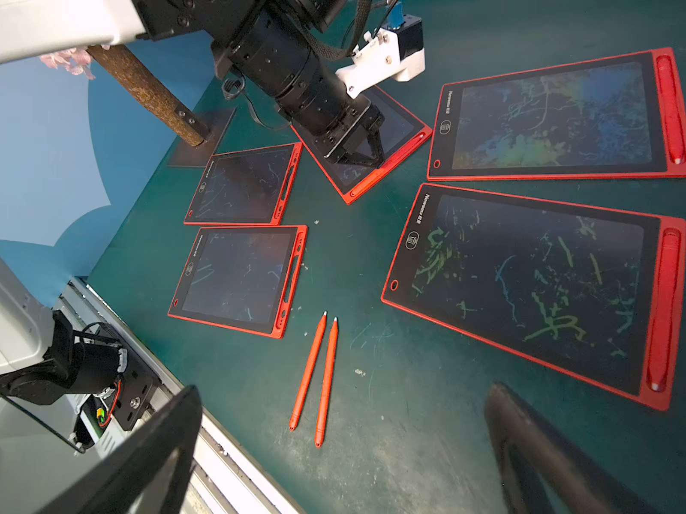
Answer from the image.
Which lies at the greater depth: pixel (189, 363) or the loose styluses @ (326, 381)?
pixel (189, 363)

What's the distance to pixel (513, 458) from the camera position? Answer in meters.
0.089

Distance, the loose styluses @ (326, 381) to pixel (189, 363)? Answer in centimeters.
21.9

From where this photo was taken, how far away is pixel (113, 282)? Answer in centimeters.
55.7

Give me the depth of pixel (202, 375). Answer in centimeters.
39.2

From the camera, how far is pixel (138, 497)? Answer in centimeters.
7.3

